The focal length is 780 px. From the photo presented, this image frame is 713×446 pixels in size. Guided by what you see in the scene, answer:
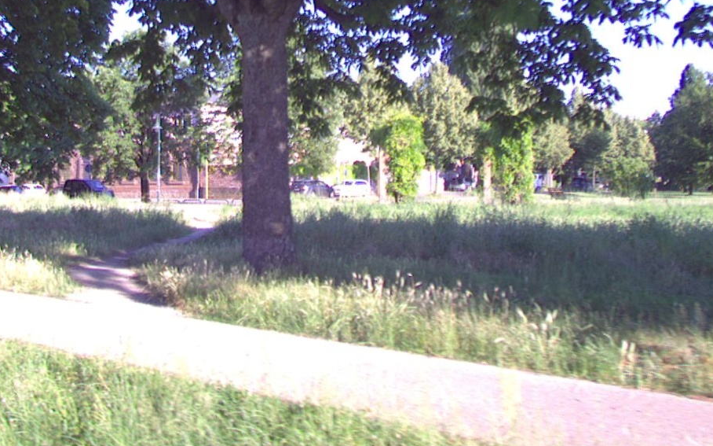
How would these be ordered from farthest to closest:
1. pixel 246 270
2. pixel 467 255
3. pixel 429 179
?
pixel 429 179, pixel 467 255, pixel 246 270

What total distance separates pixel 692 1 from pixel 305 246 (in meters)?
5.02

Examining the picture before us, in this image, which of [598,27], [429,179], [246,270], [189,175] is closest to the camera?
[246,270]

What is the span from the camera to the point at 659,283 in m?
7.85

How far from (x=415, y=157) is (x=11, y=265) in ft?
76.5

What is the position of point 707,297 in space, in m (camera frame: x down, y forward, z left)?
(0.58, 6.98, -2.81)

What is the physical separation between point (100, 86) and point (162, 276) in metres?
11.2

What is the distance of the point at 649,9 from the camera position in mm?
10835

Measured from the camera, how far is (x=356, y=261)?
29.4 ft

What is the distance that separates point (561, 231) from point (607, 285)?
4.42 m

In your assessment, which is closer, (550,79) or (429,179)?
(550,79)

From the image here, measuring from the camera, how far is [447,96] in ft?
214

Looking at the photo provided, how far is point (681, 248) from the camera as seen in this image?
426 inches

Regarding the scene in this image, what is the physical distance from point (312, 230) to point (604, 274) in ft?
12.3

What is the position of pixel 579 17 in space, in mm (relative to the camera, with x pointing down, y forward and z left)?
(-2897, 11826, -3160)

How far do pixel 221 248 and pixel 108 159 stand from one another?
37.4m

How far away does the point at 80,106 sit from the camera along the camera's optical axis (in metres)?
18.1

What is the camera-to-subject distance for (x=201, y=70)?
14482mm

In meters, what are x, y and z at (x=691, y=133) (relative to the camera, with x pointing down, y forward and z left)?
(-7.99, 76.07, -29.71)

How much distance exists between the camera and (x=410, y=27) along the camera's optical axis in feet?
45.4

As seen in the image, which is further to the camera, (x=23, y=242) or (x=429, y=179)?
(x=429, y=179)

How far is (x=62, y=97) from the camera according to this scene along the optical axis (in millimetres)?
18471

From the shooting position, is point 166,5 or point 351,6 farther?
point 351,6
